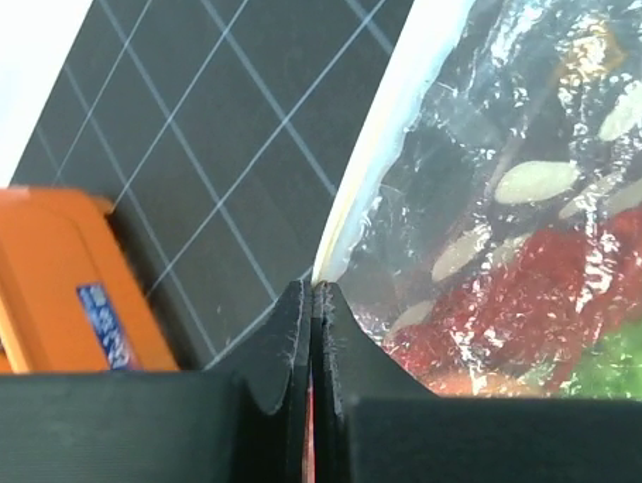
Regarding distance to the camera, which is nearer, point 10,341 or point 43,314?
point 10,341

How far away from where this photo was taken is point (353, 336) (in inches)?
4.17

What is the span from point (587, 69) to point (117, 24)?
499mm

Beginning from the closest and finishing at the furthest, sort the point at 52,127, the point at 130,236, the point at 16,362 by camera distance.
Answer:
the point at 16,362
the point at 130,236
the point at 52,127

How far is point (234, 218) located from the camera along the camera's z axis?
0.501m

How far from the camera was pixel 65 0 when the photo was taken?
0.616 metres

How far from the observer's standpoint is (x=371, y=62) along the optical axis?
1.301 ft

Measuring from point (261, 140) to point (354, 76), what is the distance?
105 mm

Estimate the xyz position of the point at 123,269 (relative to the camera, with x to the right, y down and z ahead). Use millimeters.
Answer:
(-202, 28, 565)

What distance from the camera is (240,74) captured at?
47.9cm

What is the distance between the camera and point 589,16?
24.8 cm

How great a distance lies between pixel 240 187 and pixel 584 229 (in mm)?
312

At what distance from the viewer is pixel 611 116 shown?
9.85 inches

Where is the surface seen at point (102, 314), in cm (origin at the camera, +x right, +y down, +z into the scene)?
(-20.3, 6.7, 51.3)

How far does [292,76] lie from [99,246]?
271mm

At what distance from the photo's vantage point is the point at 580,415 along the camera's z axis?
0.034 metres

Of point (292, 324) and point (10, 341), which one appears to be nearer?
point (292, 324)

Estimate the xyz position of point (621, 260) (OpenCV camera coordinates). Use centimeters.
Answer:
(13.9, 0.9, 25.4)

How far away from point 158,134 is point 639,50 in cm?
43.7

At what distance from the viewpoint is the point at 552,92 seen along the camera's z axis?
0.244 m

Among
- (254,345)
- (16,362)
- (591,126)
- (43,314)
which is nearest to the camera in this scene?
(254,345)

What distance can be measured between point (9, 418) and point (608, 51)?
0.924 ft

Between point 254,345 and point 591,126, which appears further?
point 591,126
